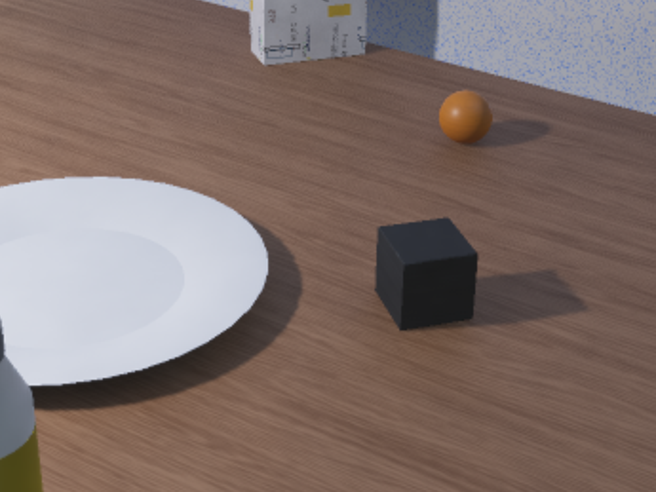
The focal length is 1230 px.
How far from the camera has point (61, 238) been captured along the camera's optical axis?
30.45 inches

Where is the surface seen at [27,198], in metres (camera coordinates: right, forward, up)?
(-0.190, 0.799, 0.031)

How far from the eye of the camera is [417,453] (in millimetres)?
604

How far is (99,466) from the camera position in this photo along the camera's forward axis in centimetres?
59.5

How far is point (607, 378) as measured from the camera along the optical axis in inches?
25.90

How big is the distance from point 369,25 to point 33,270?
51.8 centimetres

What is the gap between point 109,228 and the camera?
0.784m

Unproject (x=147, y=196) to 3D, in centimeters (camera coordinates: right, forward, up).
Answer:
(-11.6, 80.4, 3.2)

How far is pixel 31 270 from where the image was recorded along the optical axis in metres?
0.740

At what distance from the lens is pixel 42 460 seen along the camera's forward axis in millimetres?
598

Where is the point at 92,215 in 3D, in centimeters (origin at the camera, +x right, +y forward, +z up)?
(-14.9, 79.2, 2.0)

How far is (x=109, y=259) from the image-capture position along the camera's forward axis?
75.2 cm

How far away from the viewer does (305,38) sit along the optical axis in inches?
41.03
